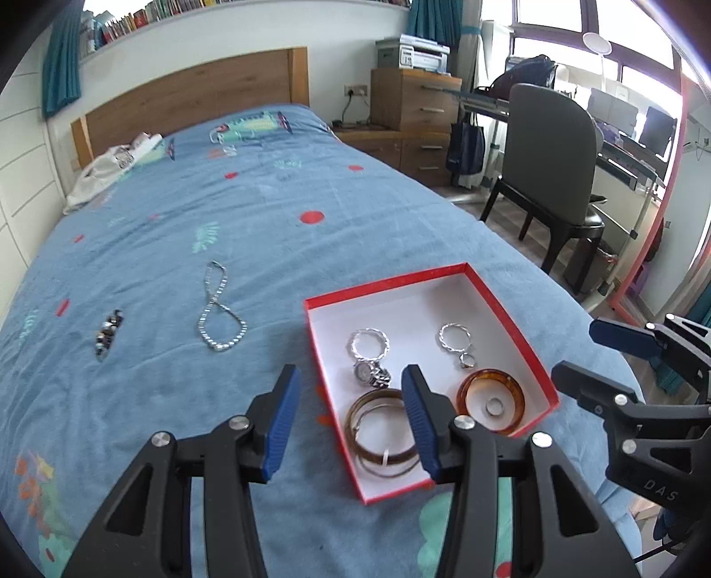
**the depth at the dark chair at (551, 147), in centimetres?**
62.4 cm

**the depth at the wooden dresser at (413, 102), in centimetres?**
129.6 cm

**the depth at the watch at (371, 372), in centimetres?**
25.1 cm

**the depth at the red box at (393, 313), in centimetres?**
31.2 cm

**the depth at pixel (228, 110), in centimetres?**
119.0 cm

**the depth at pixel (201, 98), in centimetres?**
106.4 cm

